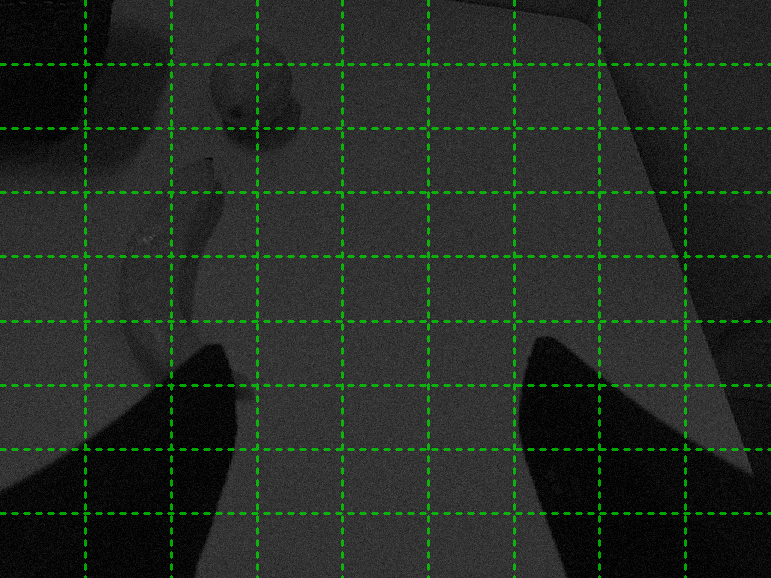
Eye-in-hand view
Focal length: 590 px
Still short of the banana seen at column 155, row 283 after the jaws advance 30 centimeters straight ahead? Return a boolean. False
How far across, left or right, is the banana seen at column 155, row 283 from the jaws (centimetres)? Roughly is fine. 13 centimeters to the left
